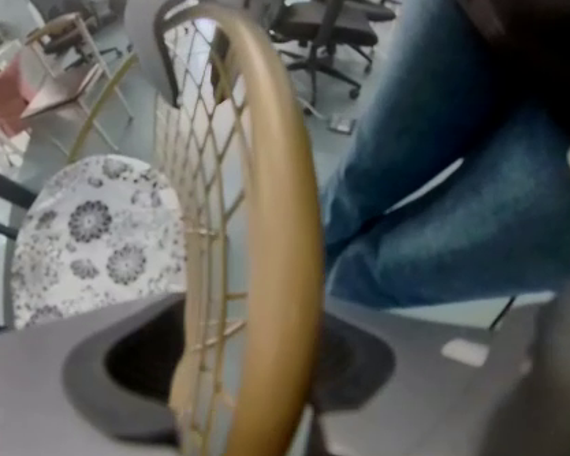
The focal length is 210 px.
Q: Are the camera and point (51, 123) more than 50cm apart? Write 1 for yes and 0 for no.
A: 1
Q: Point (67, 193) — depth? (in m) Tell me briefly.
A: Looking through the camera, point (67, 193) is about 0.251m away.
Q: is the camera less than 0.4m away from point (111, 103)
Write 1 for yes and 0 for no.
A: 0
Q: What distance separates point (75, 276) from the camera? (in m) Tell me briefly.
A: The camera is separated from point (75, 276) by 0.241m.
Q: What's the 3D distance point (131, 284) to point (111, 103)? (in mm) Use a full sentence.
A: The vector from point (131, 284) to point (111, 103) has a length of 1638mm.
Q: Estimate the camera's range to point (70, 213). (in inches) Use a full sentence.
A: Seen from the camera, point (70, 213) lies at a depth of 10.0in.
